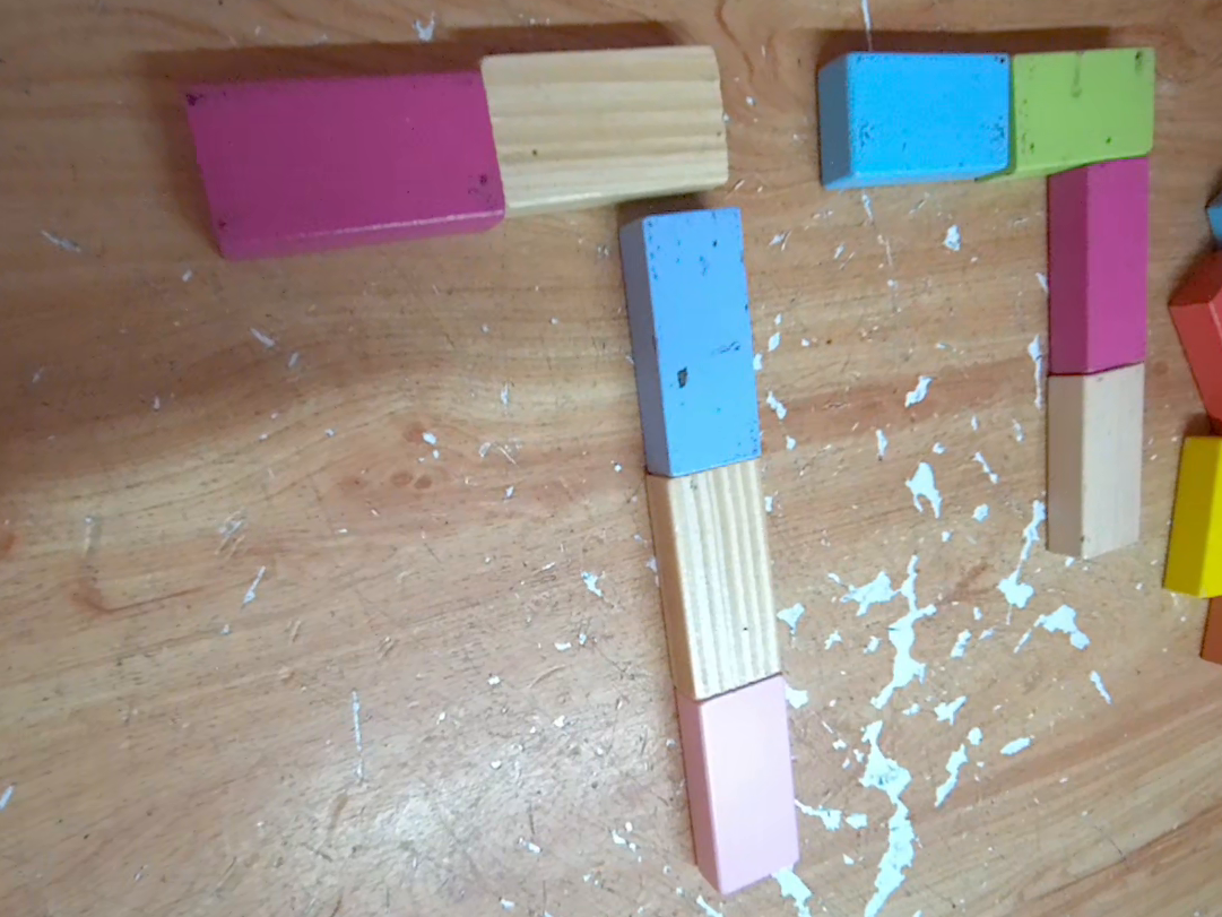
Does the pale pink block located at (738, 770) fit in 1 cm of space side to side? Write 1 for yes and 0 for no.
0
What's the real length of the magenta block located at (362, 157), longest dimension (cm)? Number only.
5.9
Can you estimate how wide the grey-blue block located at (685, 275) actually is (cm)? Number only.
3.2
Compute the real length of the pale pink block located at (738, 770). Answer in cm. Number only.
5.9
